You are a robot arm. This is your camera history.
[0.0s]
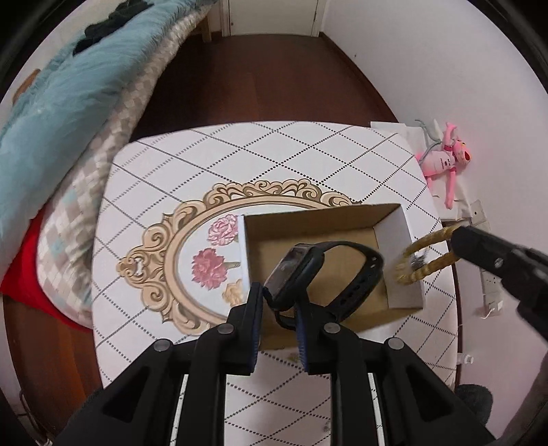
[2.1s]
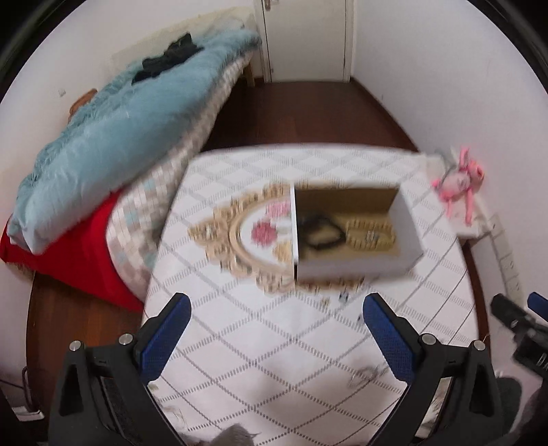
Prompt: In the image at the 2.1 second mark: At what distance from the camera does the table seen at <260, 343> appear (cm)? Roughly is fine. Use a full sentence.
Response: The camera sees the table seen at <260, 343> at a depth of 26 centimeters.

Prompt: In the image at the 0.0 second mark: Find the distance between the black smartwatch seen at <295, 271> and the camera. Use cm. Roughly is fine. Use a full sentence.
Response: The distance between the lens and the black smartwatch seen at <295, 271> is 10 centimeters.

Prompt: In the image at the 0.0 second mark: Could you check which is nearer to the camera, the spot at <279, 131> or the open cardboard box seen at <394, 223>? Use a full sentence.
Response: Looking at the spot at <279, 131> and the open cardboard box seen at <394, 223>, what sits nearer the lens is the open cardboard box seen at <394, 223>.

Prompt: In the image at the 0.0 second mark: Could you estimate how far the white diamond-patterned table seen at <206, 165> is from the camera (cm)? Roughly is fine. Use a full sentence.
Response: Along the camera's viewing axis, the white diamond-patterned table seen at <206, 165> is 28 centimeters out.

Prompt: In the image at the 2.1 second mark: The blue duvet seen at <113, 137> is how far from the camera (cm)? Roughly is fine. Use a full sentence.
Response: The blue duvet seen at <113, 137> sits 33 centimeters from the camera.

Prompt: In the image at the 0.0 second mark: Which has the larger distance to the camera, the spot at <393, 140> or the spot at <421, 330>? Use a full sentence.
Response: Of the spot at <393, 140> and the spot at <421, 330>, the more distant from the viewpoint is the spot at <393, 140>.

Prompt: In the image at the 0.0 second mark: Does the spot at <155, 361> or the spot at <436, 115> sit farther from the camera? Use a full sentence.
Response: Given the spot at <155, 361> and the spot at <436, 115>, the farther one from the lens is the spot at <436, 115>.

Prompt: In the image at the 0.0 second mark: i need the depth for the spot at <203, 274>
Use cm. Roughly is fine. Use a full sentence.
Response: From the lens, the spot at <203, 274> is about 24 centimeters away.

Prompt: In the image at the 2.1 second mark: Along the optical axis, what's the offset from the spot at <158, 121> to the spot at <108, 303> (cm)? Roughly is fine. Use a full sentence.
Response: Seen from the camera, the spot at <108, 303> lies further off than the spot at <158, 121> by about 33 centimeters.

